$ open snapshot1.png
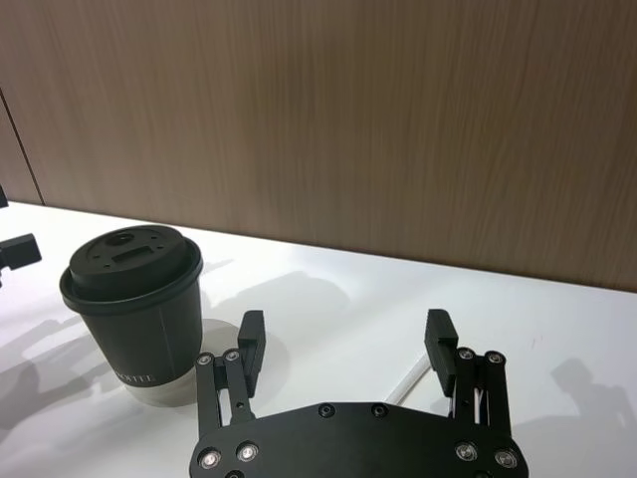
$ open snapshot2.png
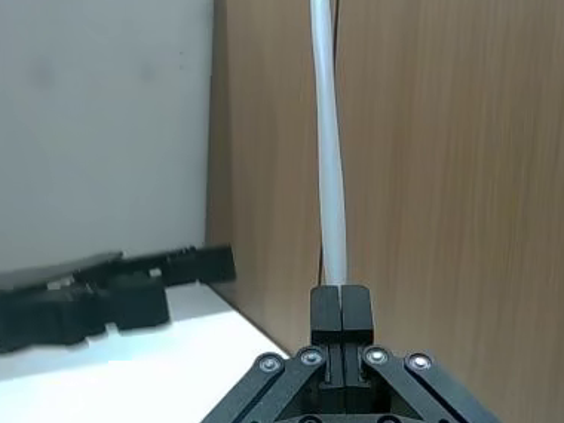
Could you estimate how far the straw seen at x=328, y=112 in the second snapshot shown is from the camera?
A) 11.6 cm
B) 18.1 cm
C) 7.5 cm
B
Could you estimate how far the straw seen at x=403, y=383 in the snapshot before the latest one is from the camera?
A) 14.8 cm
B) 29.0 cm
B
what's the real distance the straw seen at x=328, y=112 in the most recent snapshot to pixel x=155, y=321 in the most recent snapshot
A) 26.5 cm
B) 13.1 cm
B
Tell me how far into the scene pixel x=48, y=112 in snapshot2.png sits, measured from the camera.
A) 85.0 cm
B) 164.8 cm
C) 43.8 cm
A
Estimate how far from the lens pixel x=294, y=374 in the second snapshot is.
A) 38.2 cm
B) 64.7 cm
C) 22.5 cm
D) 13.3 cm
D
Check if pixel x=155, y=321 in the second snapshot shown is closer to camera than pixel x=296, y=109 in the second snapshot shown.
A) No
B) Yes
B
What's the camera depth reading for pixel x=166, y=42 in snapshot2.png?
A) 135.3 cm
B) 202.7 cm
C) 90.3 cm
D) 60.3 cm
C
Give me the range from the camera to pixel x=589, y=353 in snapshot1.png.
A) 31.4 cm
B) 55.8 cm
A
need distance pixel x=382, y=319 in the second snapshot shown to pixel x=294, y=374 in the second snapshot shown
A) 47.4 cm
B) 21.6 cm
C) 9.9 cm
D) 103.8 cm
A
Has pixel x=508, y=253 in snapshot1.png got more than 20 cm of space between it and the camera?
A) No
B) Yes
B
